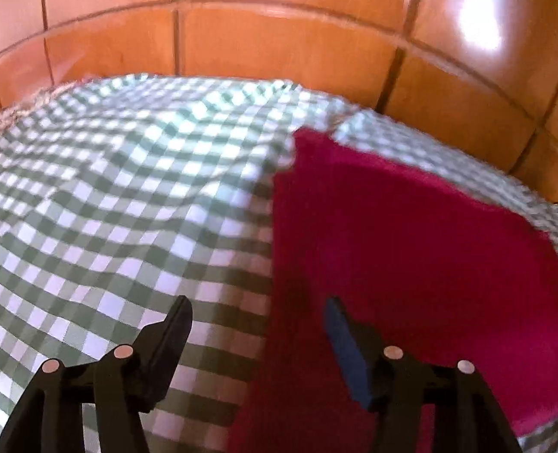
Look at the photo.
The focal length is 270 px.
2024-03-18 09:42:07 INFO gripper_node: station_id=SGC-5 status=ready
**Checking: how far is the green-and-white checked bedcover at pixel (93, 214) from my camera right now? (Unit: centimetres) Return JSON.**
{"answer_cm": 18.3}

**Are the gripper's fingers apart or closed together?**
Apart

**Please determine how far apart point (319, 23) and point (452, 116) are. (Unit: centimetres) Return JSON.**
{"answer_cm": 29.9}

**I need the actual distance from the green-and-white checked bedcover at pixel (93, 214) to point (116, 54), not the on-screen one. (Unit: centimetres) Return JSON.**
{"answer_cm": 43.8}

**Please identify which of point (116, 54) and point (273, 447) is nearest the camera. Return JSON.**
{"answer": "point (273, 447)"}

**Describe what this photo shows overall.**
A dark red cloth lies on a green-and-white checked bedcover, with a shiny orange-brown panel along the far side. Black gripper fingers reach in from the bottom of the view, near the cloth.

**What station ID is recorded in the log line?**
The station ID is SGC-5.

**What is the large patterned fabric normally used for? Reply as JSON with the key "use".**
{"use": "covering a bed"}

